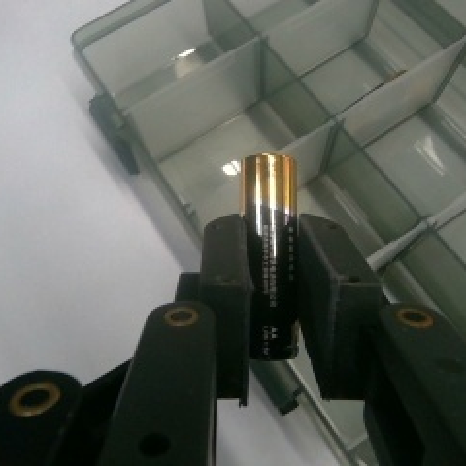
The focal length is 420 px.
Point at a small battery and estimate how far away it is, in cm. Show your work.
Pixel: (268, 169)
Endpoints: (268, 154), (268, 358)
Size in pixels = 358 - 154 = 204 px
True size ~ 4.7 cm
Distance = focal length * true size / size in pixels = 420 * 4.7 / 204 = 9.7 cm
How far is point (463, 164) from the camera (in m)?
0.18
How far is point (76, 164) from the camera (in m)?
0.20
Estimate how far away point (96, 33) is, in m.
0.18
